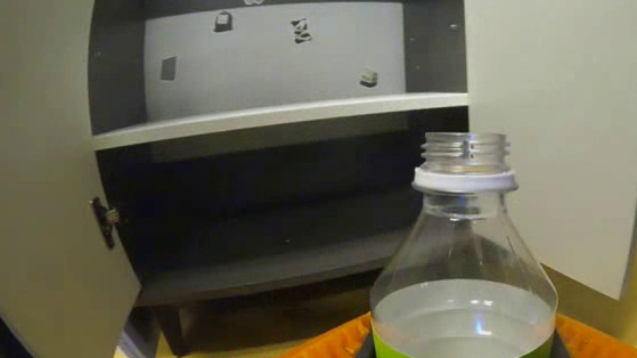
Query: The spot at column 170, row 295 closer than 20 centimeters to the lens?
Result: No.
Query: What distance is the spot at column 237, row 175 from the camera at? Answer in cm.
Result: 61.6
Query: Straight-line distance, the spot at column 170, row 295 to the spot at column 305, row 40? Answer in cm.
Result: 49.5
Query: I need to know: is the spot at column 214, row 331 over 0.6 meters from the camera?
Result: No.
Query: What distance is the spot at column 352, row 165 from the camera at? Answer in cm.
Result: 63.7
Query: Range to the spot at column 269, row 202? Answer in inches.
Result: 24.9
